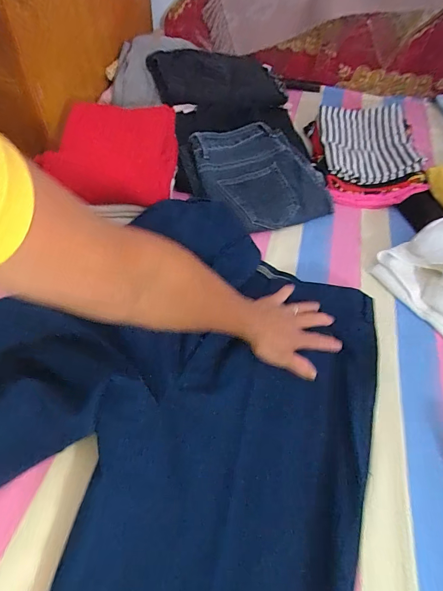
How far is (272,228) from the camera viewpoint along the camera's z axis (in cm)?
65.4

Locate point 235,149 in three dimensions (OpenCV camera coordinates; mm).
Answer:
(27, -286, 694)

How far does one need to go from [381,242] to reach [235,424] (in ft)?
1.430

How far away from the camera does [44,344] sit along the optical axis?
17.42 inches

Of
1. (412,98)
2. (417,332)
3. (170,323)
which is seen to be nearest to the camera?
(170,323)

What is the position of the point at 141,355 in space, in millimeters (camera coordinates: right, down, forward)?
(-97, 73, 434)

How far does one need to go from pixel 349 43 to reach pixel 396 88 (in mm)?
174

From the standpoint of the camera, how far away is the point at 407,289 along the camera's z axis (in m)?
0.557

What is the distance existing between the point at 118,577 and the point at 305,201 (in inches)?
24.22

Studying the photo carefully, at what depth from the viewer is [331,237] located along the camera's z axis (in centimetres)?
64.9

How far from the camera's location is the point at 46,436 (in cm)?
38.7

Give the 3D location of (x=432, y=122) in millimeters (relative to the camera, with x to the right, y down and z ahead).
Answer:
(519, -426, 872)

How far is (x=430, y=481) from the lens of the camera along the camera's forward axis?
1.323 feet

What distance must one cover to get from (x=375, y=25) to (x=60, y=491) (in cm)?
111.5

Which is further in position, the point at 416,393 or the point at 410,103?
the point at 410,103

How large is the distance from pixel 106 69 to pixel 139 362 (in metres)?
0.728

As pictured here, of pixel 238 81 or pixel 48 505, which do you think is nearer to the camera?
pixel 48 505

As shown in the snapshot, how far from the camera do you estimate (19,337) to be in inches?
17.67

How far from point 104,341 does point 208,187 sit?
358 mm

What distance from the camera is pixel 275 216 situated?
0.651 metres

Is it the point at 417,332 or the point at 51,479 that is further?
the point at 417,332

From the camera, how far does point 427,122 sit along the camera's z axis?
889 millimetres

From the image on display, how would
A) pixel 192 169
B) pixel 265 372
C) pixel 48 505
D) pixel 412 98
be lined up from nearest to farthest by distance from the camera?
1. pixel 48 505
2. pixel 265 372
3. pixel 192 169
4. pixel 412 98
